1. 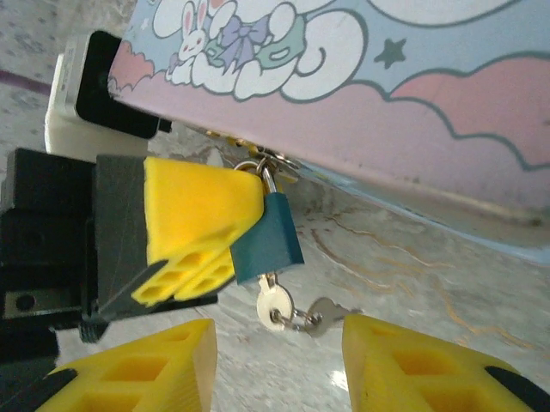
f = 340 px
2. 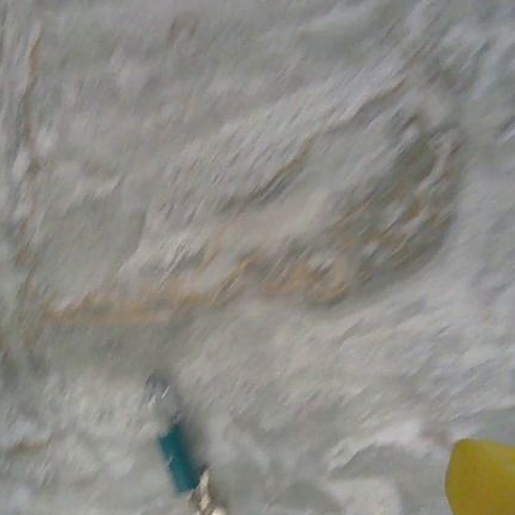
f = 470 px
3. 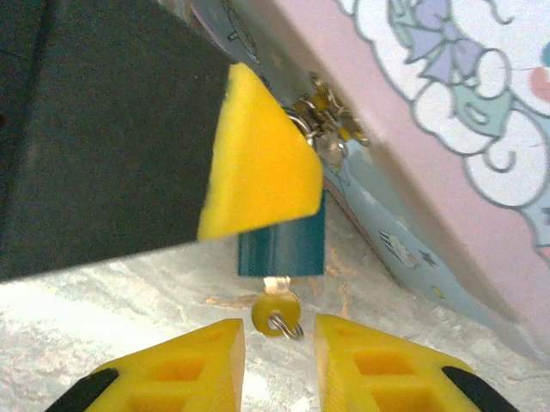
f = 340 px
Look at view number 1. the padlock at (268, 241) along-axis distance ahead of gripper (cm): 2
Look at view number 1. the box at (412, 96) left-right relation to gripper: right
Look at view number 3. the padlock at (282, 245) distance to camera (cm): 9
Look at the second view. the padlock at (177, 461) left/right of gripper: left
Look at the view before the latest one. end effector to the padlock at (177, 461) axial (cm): 8
